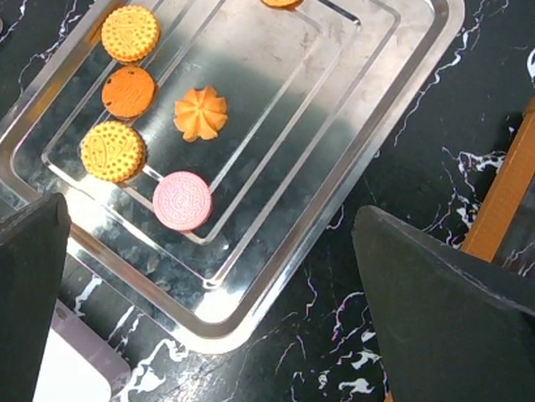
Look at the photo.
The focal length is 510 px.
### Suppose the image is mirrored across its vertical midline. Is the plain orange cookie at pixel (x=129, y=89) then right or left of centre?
Right

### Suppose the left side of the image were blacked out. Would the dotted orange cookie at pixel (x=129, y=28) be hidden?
Yes

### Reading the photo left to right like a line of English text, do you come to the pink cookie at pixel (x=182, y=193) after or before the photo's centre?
Before

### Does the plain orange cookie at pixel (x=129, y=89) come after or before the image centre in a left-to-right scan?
Before

